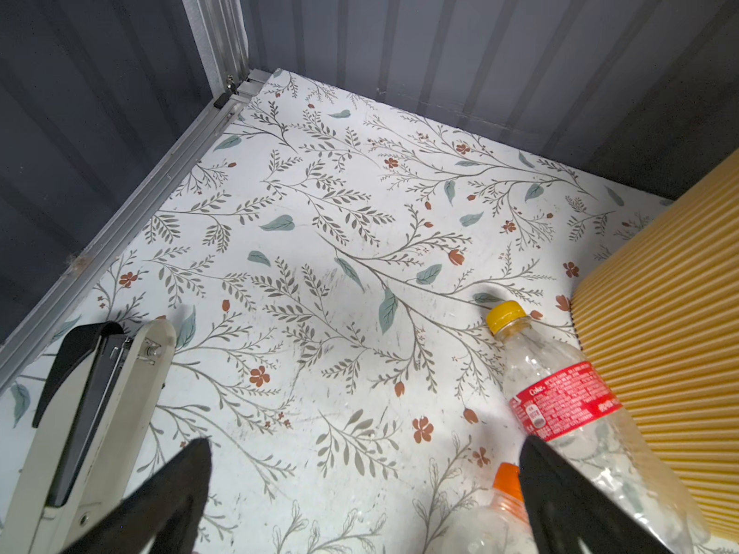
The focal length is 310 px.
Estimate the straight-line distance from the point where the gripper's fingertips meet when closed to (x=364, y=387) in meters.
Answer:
0.149

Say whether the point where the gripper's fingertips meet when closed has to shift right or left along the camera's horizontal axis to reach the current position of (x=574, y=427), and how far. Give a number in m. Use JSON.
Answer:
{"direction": "right", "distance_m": 0.128}

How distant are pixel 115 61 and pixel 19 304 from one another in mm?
228

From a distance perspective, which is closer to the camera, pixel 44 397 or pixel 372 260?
pixel 44 397

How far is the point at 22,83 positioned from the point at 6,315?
0.589 ft

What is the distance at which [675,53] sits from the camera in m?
0.297

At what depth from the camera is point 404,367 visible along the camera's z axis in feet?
0.823

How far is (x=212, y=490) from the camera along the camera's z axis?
7.89 inches

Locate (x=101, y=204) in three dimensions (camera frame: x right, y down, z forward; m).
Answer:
(-0.280, -0.071, 0.320)

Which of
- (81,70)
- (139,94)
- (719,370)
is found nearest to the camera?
(719,370)

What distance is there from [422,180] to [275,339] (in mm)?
222

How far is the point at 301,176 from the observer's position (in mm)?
328

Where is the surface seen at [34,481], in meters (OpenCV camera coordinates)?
(-0.188, 0.108, 0.171)

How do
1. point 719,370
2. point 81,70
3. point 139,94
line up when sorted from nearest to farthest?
1. point 719,370
2. point 81,70
3. point 139,94

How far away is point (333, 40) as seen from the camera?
1.242ft

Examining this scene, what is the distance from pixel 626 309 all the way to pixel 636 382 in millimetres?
49

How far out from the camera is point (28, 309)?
0.919 feet

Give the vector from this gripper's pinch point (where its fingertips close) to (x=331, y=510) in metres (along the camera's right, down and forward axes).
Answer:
(-0.022, 0.092, 0.109)

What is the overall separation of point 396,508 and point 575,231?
0.306 meters

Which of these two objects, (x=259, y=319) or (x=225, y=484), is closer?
(x=225, y=484)

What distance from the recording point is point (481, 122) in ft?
1.326

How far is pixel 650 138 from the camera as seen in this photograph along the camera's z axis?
0.360 meters

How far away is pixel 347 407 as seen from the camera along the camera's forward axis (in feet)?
0.763

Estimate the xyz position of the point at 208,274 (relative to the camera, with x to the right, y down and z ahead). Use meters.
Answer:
(-0.139, -0.002, 0.267)

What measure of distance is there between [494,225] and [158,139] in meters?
0.398

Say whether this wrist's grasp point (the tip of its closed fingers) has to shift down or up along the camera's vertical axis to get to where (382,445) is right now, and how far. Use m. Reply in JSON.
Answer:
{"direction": "down", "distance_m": 0.062}

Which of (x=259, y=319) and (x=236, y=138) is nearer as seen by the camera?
(x=259, y=319)
